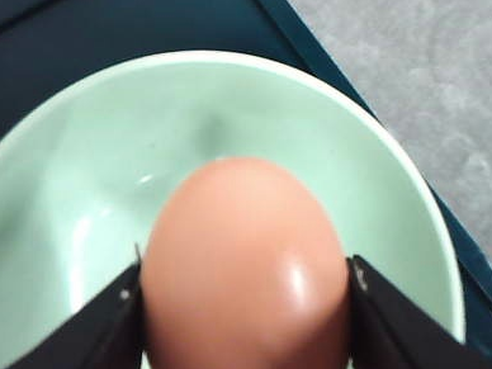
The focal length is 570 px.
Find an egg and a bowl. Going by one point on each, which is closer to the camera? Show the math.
Egg: pixel (245, 271), depth ≈ 10.1 cm
Bowl: pixel (53, 212), depth ≈ 17.6 cm
Comparison: 10.1 < 17.6
Closer: egg
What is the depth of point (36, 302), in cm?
17.3
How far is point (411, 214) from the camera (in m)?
0.169
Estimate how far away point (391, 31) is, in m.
0.246
